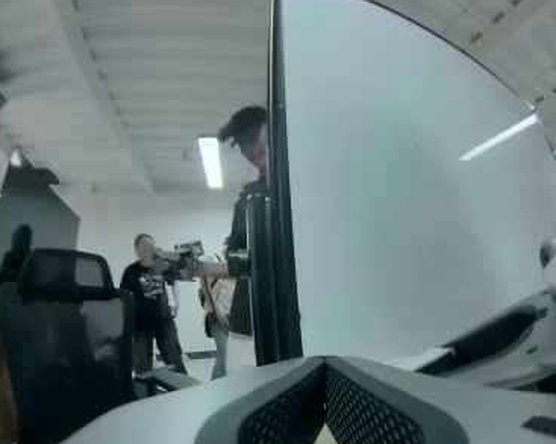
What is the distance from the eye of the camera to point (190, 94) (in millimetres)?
2438

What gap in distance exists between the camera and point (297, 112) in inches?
10.15

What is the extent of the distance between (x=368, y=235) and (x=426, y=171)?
151mm

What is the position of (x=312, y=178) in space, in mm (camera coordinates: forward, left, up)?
(235, -35, 46)

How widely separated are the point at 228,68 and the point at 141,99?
1.042 m

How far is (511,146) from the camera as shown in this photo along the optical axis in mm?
407

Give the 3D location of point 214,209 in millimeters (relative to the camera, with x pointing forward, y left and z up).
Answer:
(3547, 974, 190)

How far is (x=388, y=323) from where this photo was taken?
20.2 cm

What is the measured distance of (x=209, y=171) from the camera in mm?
3446

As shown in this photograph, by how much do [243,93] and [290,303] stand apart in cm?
279.9

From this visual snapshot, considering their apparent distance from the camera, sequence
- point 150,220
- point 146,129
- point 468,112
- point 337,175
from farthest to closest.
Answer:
point 150,220, point 146,129, point 468,112, point 337,175

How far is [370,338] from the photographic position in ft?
0.638

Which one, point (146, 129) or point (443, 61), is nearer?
point (443, 61)

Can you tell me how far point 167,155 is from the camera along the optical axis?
329.5 cm

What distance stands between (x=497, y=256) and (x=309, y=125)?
0.367 meters

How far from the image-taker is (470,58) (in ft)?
1.748

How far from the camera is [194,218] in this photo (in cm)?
344.7

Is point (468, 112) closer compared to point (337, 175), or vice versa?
point (337, 175)

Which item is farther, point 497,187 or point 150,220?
point 150,220

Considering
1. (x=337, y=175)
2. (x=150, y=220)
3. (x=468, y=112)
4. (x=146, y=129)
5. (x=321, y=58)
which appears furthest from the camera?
(x=150, y=220)

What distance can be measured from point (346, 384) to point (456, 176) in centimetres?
36.7

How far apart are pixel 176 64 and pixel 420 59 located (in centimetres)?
246.6

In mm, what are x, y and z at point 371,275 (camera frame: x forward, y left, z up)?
(215, -95, -54)
